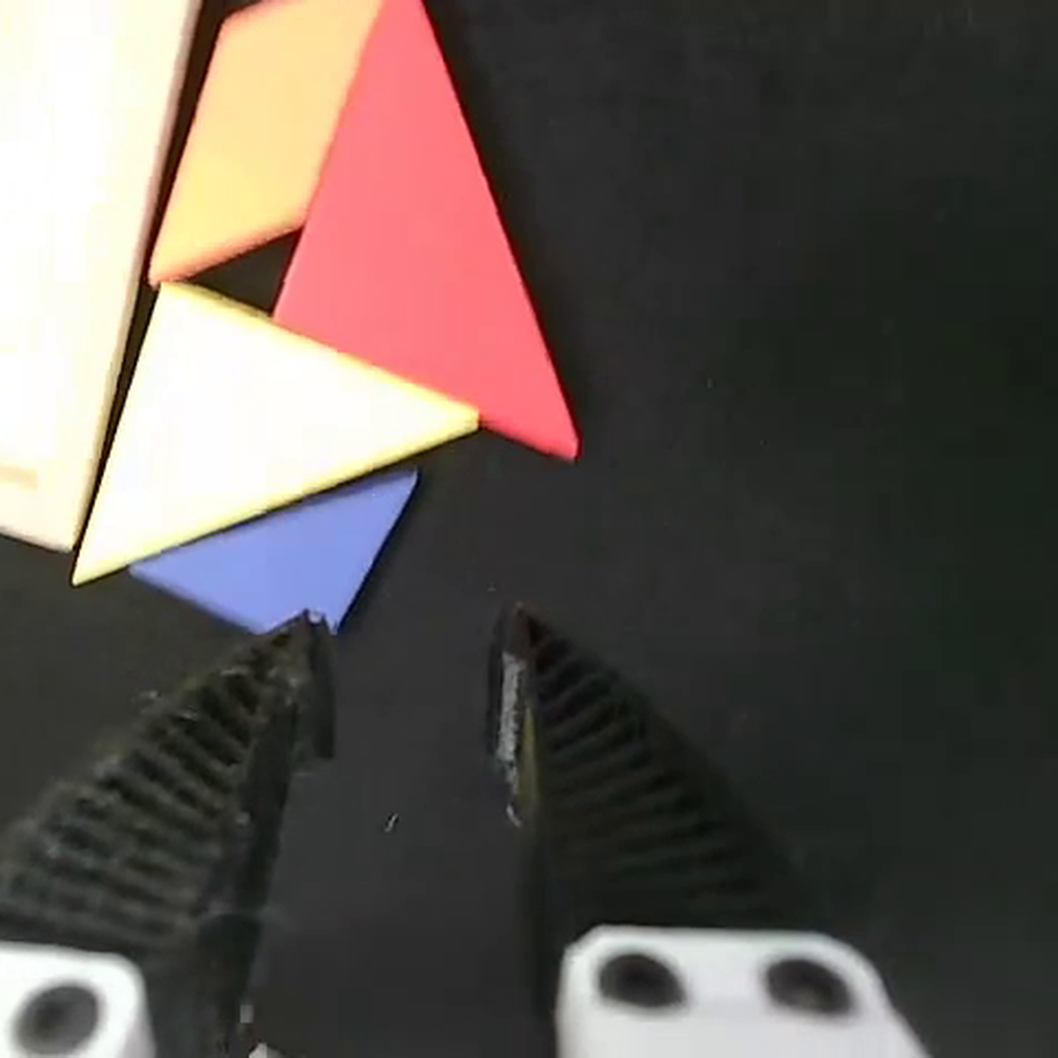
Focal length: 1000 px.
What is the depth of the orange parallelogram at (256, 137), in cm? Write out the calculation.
True size ~ 2.6 cm
Opposite edges: (194, 114), (322, 162)
Size in the image = sqrt((322 - 194)**2 + (162 - 114)**2) = 137 px
Depth = focal length * true size / size in the image = 1000 * 2.6 / 137 = 19.0 cm
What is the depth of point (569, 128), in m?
0.19
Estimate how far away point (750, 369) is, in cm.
21.0
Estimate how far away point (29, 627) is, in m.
0.23
